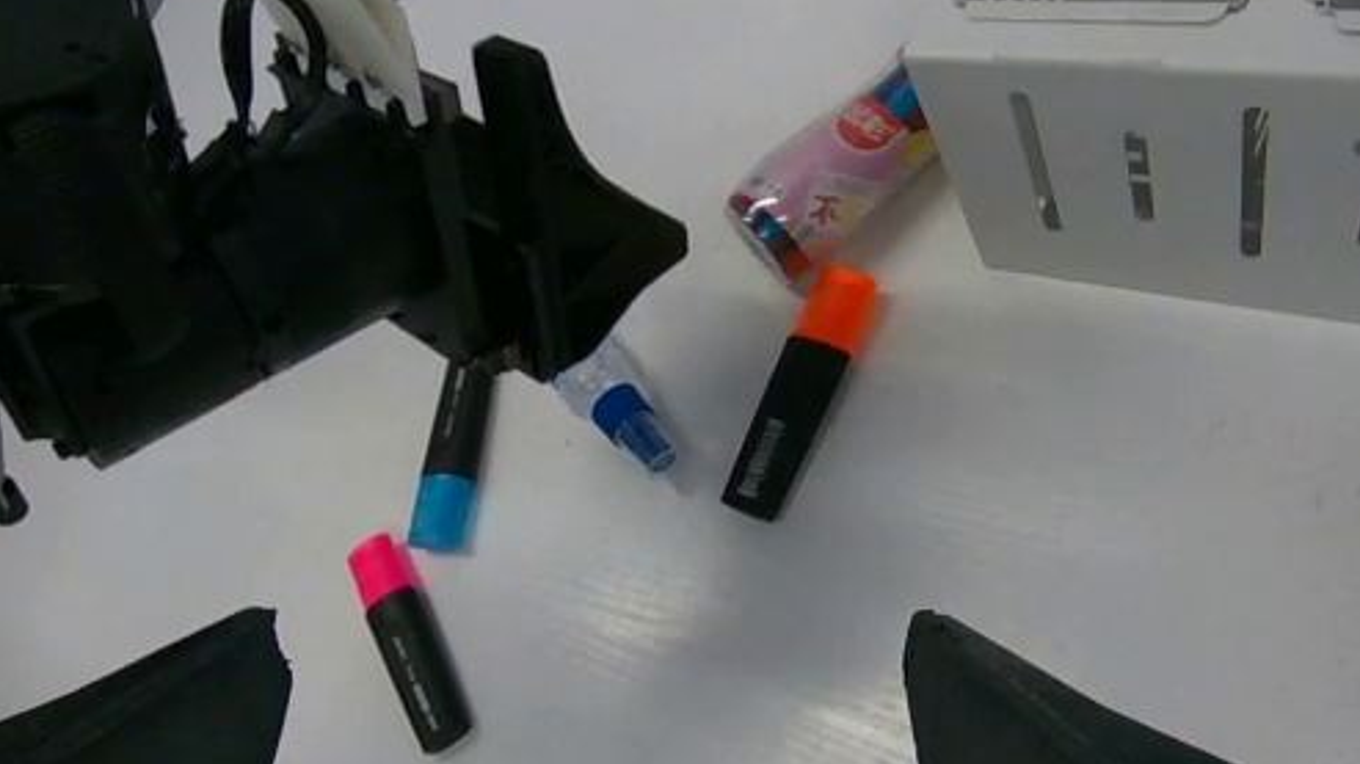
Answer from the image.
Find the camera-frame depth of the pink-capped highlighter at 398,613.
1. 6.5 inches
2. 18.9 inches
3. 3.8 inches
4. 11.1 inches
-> 2
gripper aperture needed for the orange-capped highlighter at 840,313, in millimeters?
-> 26 millimeters.
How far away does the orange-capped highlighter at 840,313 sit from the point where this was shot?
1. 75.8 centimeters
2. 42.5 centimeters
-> 2
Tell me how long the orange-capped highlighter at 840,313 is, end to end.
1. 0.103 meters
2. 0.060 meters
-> 1
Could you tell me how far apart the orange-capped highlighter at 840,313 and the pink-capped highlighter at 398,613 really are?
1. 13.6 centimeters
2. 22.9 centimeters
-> 2
